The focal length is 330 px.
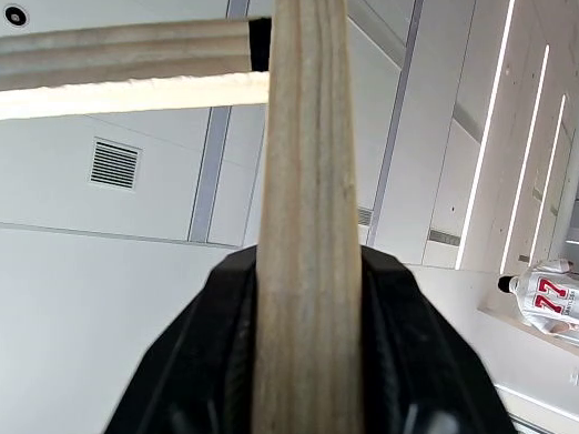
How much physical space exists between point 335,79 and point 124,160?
1.569m

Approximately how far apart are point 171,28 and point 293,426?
131 mm

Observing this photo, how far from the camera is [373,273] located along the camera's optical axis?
7.0 cm

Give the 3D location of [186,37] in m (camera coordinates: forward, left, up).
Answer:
(0.125, 0.035, 0.062)

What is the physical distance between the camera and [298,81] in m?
0.087

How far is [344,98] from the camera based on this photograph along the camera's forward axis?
86mm

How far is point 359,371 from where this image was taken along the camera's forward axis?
6.4 centimetres

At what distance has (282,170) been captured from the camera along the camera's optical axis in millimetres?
79

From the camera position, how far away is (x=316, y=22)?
0.308ft

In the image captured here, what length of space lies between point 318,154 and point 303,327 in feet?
0.129

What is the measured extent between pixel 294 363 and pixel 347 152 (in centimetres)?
4.9

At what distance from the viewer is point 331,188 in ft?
0.249

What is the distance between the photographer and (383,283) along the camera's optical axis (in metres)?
0.068

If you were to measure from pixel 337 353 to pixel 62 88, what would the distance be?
0.132 meters

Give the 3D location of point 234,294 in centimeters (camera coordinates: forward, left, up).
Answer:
(6.7, 1.1, -1.6)

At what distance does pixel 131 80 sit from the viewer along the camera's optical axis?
126mm

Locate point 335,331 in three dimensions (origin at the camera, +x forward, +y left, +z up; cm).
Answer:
(6.5, -0.9, -2.3)

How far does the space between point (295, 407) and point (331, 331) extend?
0.62 inches
